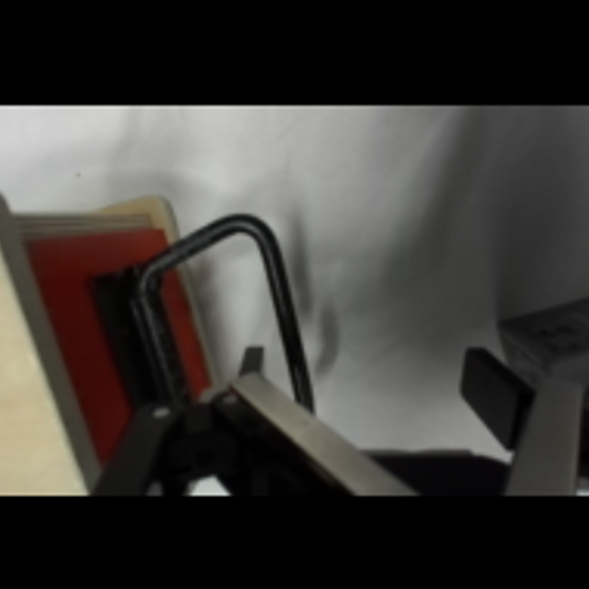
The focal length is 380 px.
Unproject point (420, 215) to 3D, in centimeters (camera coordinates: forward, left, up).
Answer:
(18.2, -6.0, 3.8)

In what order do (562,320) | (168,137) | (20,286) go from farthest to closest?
(168,137) → (562,320) → (20,286)

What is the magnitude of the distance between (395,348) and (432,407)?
3.7cm

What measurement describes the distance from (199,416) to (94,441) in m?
0.045

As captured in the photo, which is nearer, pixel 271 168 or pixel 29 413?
pixel 29 413

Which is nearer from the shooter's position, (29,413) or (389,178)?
(29,413)

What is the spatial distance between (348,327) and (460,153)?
0.319 ft

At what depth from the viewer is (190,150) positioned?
7.61 inches

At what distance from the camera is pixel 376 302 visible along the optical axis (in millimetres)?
192

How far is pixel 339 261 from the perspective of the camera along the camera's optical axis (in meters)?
0.191

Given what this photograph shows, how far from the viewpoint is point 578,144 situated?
0.552 ft

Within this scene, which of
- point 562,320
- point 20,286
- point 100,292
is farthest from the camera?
point 562,320

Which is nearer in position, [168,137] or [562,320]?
[562,320]

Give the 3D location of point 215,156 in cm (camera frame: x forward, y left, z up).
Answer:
(19.2, 4.0, 7.0)

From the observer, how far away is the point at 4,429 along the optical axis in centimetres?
11.2

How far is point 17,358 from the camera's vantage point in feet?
0.350

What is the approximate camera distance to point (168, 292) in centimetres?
18.9

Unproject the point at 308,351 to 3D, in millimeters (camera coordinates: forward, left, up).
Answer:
(201, -8, -31)

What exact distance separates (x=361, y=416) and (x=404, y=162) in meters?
0.132

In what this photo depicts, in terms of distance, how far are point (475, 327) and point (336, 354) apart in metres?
0.070

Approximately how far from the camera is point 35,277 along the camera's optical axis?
11.5 cm

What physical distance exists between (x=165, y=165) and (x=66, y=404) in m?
0.131

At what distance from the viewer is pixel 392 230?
18.5cm
